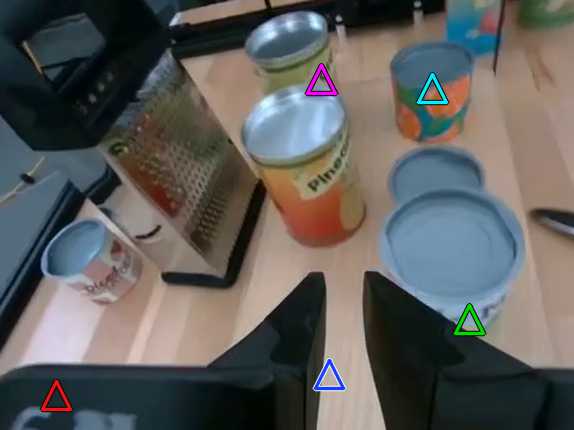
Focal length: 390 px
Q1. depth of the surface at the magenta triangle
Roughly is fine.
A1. 12 inches

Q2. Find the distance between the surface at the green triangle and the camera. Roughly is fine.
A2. 7 inches

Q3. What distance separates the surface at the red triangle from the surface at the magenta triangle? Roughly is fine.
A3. 12 inches

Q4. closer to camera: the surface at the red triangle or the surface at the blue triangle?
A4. The surface at the red triangle

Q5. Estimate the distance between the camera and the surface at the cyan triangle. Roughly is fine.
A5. 11 inches

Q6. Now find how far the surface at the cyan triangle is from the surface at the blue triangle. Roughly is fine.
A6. 8 inches

